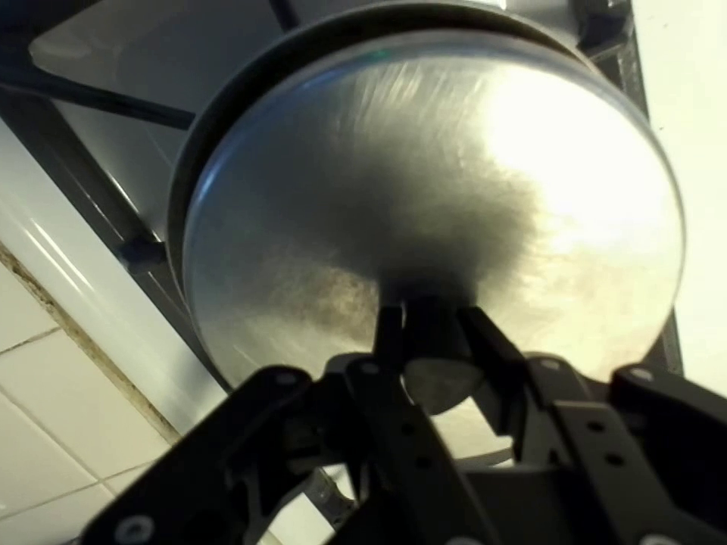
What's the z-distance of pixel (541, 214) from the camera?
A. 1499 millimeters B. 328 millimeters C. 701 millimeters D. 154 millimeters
D. 154 millimeters
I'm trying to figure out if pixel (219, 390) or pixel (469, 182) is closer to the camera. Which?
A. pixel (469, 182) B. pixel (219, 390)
A. pixel (469, 182)
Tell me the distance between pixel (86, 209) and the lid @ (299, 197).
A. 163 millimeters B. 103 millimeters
A. 163 millimeters
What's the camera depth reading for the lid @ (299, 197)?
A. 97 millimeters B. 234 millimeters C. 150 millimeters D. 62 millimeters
C. 150 millimeters
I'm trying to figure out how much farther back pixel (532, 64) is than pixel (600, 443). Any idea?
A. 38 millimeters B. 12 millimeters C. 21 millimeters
A. 38 millimeters
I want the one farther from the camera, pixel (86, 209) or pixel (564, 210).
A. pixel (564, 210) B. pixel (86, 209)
B. pixel (86, 209)
